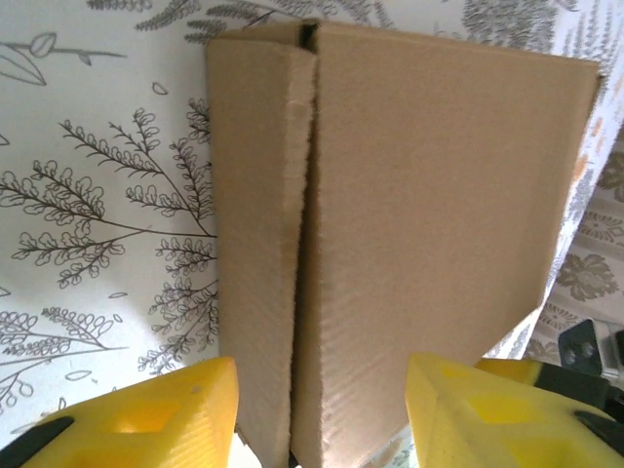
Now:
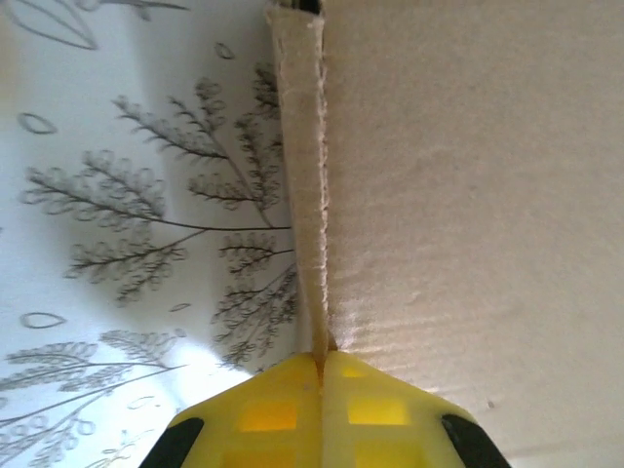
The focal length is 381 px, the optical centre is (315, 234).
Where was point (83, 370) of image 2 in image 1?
[24, 337]
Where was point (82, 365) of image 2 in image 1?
[23, 333]
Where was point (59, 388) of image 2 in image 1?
[4, 351]
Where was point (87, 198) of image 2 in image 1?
[34, 196]
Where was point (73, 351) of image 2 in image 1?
[16, 320]
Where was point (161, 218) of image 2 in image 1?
[100, 218]
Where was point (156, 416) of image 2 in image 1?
[92, 391]
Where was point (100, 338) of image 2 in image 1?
[42, 313]
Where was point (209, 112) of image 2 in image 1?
[145, 136]
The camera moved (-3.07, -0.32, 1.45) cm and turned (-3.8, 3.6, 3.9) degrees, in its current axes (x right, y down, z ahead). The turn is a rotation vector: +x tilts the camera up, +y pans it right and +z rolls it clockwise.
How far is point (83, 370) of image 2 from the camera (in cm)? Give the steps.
Match in image 1: (24, 337)
Lens distortion: small
Without the rotation = (24, 337) rotated by (3.8, -3.6, -3.9) degrees = (-3, 336)
Parallax in x = -3 − 83 = -86 px
Pixels from centre = -3 − 315 = -318 px
Depth = (focal length × move right − pixels from centre × move ahead) / parallax = (381 × (-3.07) − (-318) × 1.45) / (-86) = (-1169.67 − (-461.1)) / (-86) = -708.57 / (-86) = 8.2 cm
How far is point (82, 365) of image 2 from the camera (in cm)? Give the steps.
Match in image 1: (23, 333)
Lens distortion: small
Without the rotation = (23, 333) rotated by (3.8, -3.6, -3.9) degrees = (-4, 332)
Parallax in x = -4 − 82 = -86 px
Pixels from centre = -4 − 315 = -319 px
Depth = (focal length × move right − pixels from centre × move ahead) / parallax = (381 × (-3.07) − (-319) × 1.45) / (-86) = (-1169.67 − (-462.55)) / (-86) = -707.12 / (-86) = 8.2 cm
